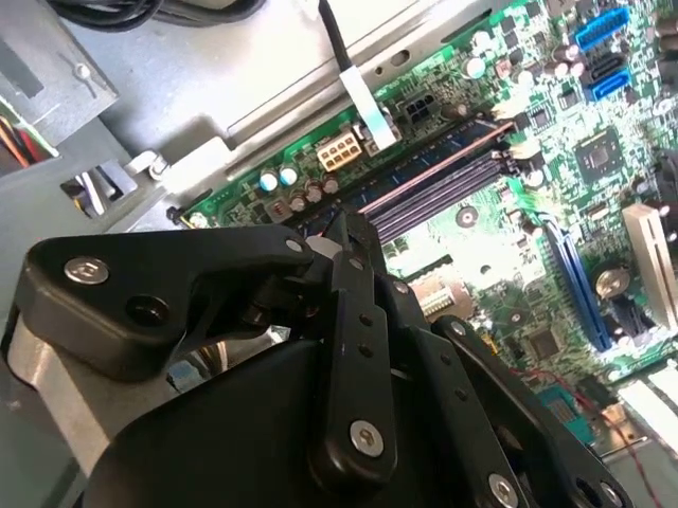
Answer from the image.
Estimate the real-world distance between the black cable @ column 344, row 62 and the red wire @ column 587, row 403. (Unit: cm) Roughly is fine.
25cm
